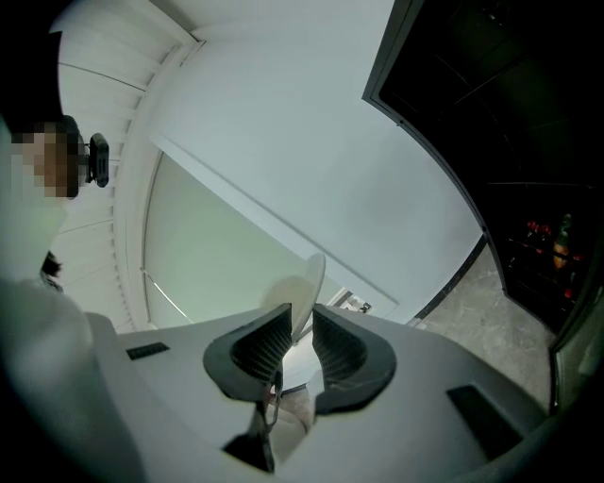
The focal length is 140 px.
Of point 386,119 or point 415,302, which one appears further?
point 415,302

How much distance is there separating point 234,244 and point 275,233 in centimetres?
37.3

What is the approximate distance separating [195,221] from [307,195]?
857 millimetres

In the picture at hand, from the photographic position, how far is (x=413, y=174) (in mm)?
514

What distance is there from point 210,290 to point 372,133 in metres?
1.507

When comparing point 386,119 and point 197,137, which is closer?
point 386,119

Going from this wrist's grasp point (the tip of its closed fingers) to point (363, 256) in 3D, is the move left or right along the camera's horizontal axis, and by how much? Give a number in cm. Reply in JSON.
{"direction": "right", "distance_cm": 30.1}

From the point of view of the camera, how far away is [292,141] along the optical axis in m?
0.573

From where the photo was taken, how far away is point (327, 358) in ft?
0.258

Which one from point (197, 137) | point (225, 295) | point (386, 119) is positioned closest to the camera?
point (386, 119)

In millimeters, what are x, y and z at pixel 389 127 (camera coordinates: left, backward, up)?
(-387, -481, 490)

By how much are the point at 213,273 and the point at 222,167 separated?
30.54 inches

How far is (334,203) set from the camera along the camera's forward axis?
24.11 inches

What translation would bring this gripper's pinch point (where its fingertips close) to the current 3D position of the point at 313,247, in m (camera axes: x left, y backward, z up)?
(-0.063, -0.571, 0.006)

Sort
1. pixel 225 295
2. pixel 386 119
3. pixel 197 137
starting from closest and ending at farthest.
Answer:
pixel 386 119
pixel 197 137
pixel 225 295

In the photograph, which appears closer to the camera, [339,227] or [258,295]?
[339,227]

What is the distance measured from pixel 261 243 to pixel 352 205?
56.0 cm

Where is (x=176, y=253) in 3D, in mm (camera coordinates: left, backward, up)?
(1131, -1042, -139)

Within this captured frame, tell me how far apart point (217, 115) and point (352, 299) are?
138.0 centimetres

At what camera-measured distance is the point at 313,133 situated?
0.549 m

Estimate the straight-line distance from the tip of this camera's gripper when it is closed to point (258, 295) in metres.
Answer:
0.970

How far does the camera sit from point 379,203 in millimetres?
576

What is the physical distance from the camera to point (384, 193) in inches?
22.12

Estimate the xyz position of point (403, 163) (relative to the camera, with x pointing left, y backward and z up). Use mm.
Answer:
(-449, -511, 329)

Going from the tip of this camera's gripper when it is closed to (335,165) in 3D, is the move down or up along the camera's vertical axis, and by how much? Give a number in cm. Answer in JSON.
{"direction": "up", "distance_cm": 36.7}

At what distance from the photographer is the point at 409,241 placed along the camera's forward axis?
0.588 m

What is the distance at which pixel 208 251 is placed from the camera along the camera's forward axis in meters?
0.948
